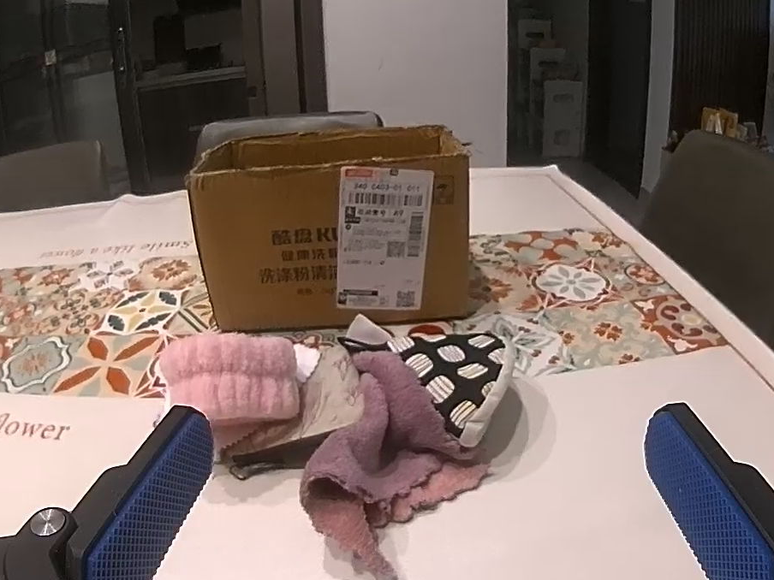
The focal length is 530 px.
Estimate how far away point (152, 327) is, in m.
0.468
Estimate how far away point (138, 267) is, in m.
0.597
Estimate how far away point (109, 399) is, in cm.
36.6
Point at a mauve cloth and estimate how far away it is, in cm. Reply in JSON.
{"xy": [388, 465], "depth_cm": 30.3}
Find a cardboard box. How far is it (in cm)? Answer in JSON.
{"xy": [270, 215], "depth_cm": 41.4}
